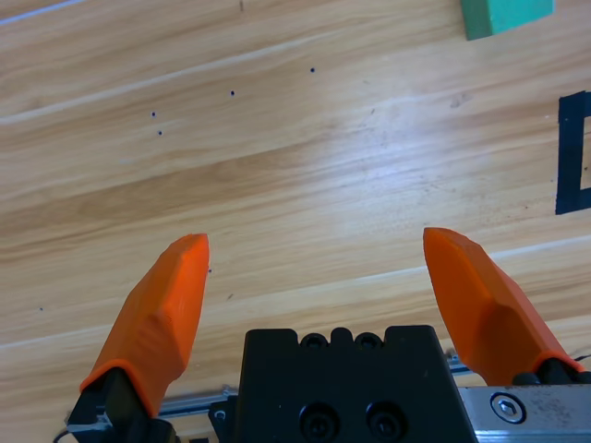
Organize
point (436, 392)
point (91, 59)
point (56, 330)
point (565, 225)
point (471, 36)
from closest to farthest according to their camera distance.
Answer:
point (436, 392), point (471, 36), point (91, 59), point (565, 225), point (56, 330)

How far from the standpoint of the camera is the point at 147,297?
0.321 feet

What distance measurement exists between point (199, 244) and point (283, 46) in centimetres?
21.5

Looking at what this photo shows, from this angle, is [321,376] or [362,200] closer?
[321,376]

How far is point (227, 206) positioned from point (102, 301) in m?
0.17

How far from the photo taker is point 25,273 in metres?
0.37

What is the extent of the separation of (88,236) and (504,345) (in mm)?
360

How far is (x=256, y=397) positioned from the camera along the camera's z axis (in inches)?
2.62

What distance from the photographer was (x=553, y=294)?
1.171 feet

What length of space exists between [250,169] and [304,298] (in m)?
0.14

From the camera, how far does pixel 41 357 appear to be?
1.335 ft

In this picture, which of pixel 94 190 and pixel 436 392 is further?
pixel 94 190

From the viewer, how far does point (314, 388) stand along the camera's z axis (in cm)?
6.8

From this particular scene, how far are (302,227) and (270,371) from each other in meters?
0.27

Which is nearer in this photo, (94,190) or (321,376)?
(321,376)

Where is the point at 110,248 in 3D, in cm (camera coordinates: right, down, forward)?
(-18.0, 2.4, 35.2)

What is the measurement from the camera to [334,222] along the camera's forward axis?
33.6 centimetres

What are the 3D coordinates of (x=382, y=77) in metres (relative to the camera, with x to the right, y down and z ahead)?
(0.070, -0.117, 0.288)

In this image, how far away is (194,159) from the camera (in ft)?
1.04

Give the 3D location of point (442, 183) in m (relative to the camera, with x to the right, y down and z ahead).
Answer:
(0.130, -0.036, 0.319)

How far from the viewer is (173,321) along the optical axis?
9.8 cm

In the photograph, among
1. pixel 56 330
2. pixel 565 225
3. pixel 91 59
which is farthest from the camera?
pixel 56 330

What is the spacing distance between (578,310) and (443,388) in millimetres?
398
